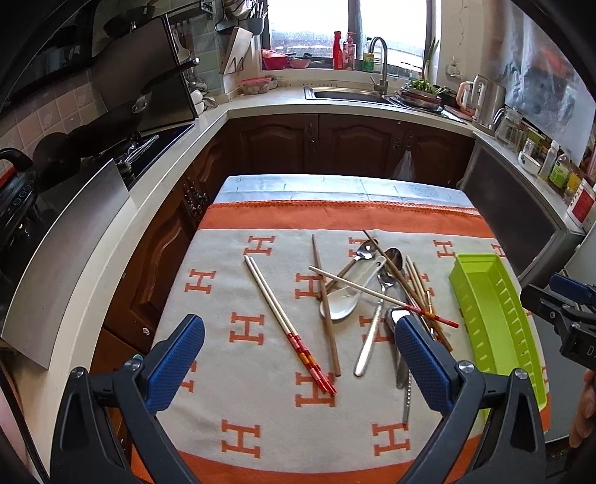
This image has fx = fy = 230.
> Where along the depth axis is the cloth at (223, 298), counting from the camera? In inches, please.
12.7 inches
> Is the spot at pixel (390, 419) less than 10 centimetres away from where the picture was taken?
no
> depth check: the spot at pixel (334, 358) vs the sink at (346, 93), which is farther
the sink at (346, 93)
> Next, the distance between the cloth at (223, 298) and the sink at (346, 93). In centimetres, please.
117.5 centimetres
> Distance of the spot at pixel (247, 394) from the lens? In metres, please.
0.232 metres
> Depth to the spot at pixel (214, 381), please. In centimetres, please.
24.0 centimetres
